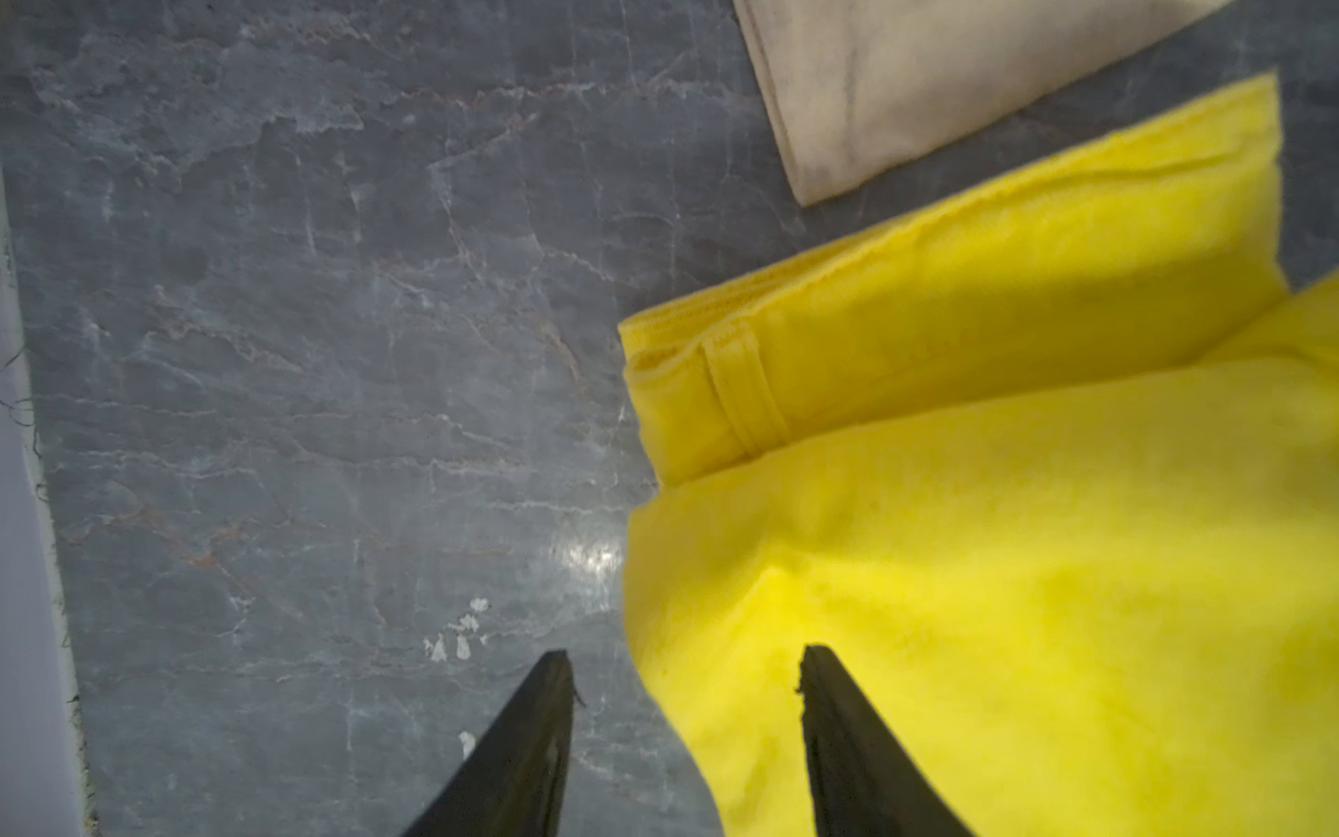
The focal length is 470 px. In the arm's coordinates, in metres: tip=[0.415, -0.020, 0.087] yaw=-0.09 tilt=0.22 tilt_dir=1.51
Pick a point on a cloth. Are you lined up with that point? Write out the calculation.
Cloth: at (881, 77)
Spot straight below the gripper: (675, 509)
Error right in the picture ≈ 0.056 m
Error up in the picture ≈ 0.123 m
Picture right, in the arm's axes = (cos(yaw), sin(yaw)) = (cos(-0.09), sin(-0.09)) = (0.996, -0.090)
Picture up, in the arm's axes = (-sin(yaw), cos(yaw)) = (0.090, 0.996)
Move = error right * picture right + error up * picture up = 0.056 * (0.996, -0.090) + 0.123 * (0.090, 0.996) = (0.067, 0.117) m
New position = tip + move = (0.415, -0.020) + (0.067, 0.117) = (0.482, 0.097) m
Distance to move = sqrt(0.067^2 + 0.117^2) = 0.135 m
Lined up (within 0.02 m)? 0.135 >= 0.02, so no
